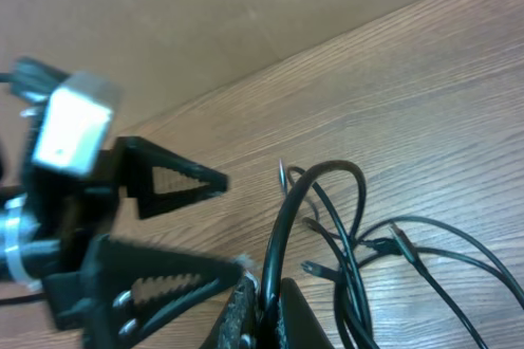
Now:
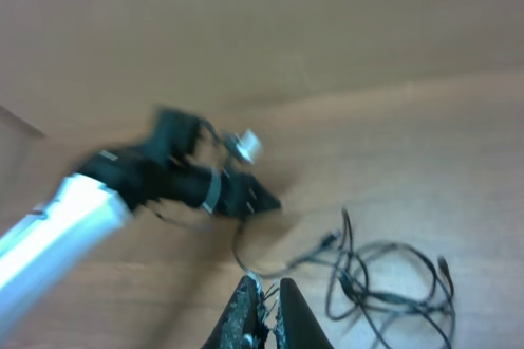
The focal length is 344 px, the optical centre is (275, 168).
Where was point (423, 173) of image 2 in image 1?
[447, 125]
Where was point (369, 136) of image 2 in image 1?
[366, 94]
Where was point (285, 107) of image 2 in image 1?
[255, 84]
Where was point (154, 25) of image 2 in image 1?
[59, 23]
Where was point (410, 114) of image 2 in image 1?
[411, 53]
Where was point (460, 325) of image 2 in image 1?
out of view
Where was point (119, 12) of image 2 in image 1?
[6, 16]
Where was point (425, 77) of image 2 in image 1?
[418, 1]
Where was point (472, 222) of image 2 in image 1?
out of view
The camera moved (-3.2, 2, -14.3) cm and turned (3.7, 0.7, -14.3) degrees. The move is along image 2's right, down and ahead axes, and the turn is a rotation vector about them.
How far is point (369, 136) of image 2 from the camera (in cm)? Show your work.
Same point in image 1: (366, 94)
Lens distortion: small
Without the rotation = (366, 94) rotated by (-3.7, -0.7, 14.3) degrees = (373, 141)
Disparity in y = 141 − 136 = 5 px, too small to triangulate
Depth by eye ≈ 67.0 cm
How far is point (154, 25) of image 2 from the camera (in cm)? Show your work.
Same point in image 1: (59, 23)
Lens distortion: small
Without the rotation = (59, 23) rotated by (-3.7, -0.7, 14.3) degrees = (99, 0)
Disparity in x = 99 − 154 = -55 px
Pixels from centre = 99 − 275 = -176 px
Depth = (focal length × move right − pixels from centre × move ahead) ÷ disparity = (344 × (-3.2) − (-176) × (-14.3)) ÷ (-55) = (-1100.8 − 2516.8) ÷ (-55) = -3617.6 ÷ (-55) = 65.8 cm
